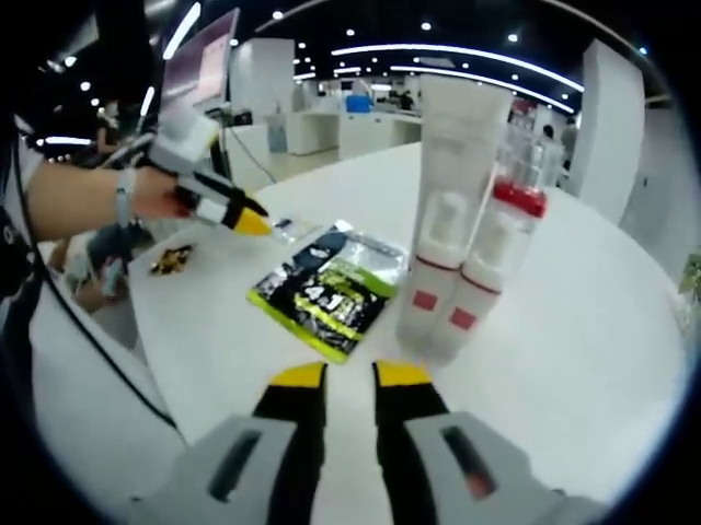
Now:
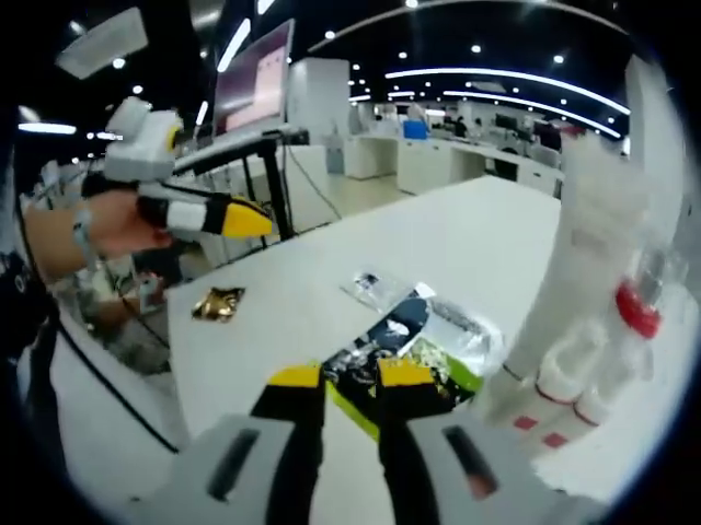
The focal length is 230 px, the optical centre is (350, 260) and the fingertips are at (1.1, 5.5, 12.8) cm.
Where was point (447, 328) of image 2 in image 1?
[362, 250]
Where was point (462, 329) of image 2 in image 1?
[376, 251]
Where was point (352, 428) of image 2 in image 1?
[279, 331]
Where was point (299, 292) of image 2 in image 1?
[237, 240]
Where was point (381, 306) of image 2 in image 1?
[305, 239]
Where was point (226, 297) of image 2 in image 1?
[177, 254]
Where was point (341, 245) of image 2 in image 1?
[273, 200]
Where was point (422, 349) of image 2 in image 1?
[339, 266]
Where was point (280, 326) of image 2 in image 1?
[222, 267]
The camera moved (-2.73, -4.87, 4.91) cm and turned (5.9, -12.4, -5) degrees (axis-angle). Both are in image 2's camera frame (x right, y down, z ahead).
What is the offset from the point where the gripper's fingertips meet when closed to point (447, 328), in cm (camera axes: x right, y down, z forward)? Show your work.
Same point in image 1: (362, 250)
Lens distortion: too large to triangulate
Depth: about 21.4 cm
Right of the camera: about 9.9 cm
Down from the camera: about 7.0 cm
From the fingertips = (right, down, depth) - fingertips = (9.9, 7.0, 21.4) - (1.1, 5.5, 12.8) = (8.8, 1.5, 8.6) cm
Between the fingers? no
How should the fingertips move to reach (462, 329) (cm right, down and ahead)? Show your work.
Same point in image 1: (376, 251)
Lens distortion: too large to triangulate
Depth: about 21.1 cm
Right of the camera: about 11.6 cm
Down from the camera: about 7.2 cm
From the fingertips = (right, down, depth) - fingertips = (11.6, 7.2, 21.1) - (1.1, 5.5, 12.8) = (10.5, 1.7, 8.3) cm
Between the fingers? no
